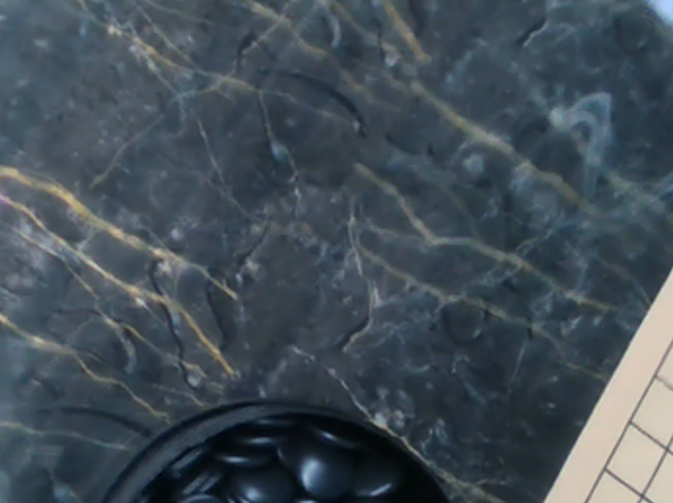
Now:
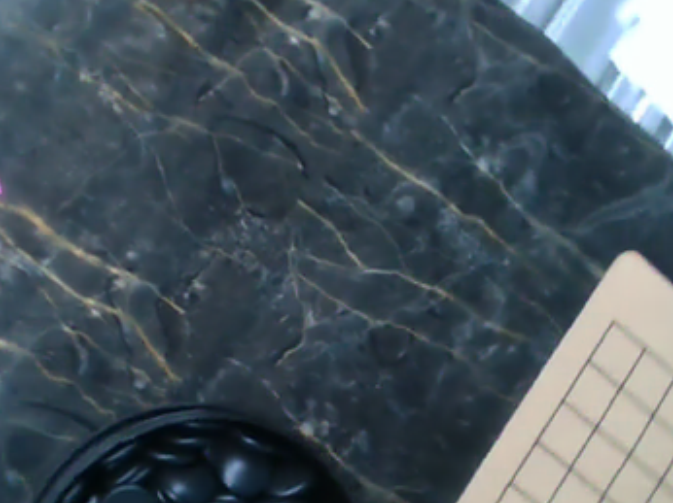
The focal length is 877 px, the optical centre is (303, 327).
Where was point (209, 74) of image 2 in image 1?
[252, 23]
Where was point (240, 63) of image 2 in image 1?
[286, 9]
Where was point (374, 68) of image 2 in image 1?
[434, 11]
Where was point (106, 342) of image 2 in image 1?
[153, 335]
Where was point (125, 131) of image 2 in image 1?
[162, 91]
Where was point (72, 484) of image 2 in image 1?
[138, 497]
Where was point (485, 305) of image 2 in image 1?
[565, 274]
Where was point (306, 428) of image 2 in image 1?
[379, 420]
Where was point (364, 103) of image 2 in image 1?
[425, 51]
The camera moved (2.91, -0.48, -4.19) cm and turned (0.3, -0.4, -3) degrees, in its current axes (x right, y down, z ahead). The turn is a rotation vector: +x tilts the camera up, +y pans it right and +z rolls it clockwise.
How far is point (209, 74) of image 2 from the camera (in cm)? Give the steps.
In image 1: (252, 23)
Lens distortion: small
Without the rotation = (252, 23) rotated by (-0.3, 0.4, 3) degrees = (274, 26)
Parallax in x = 274 - 209 = 65 px
Pixels from centre = 274 - 303 = -29 px
Depth = (focal length * move right - pixels from centre * move ahead) / parallax = (877 * 2.91 - (-29) * (-4.19)) / 65 = (2552.07 - 121.51) / 65 = 2430.56 / 65 = 37.4 cm
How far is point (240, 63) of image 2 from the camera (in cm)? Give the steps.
In image 1: (286, 9)
Lens distortion: small
Without the rotation = (286, 9) rotated by (-0.3, 0.4, 3) degrees = (309, 14)
Parallax in x = 309 - 240 = 69 px
Pixels from centre = 309 - 303 = 6 px
Depth = (focal length * move right - pixels from centre * move ahead) / parallax = (877 * 2.91 - 6 * (-4.19)) / 69 = (2552.07 - (-25.14)) / 69 = 2577.21 / 69 = 37.4 cm
